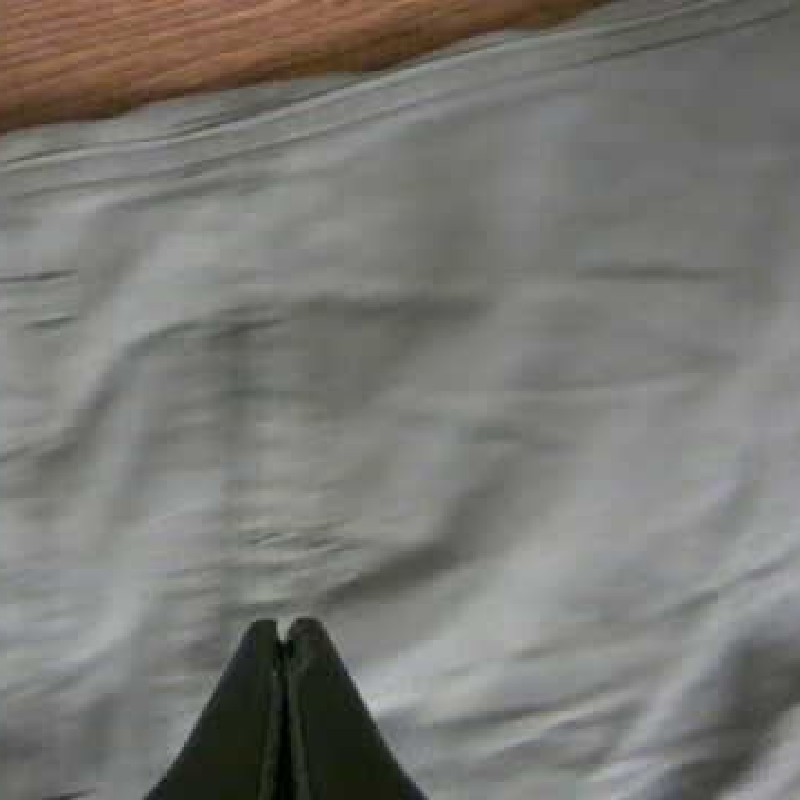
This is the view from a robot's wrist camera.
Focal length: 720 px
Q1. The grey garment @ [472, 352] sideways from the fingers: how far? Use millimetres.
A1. right 59 mm

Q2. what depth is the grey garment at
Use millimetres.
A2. approximately 239 mm

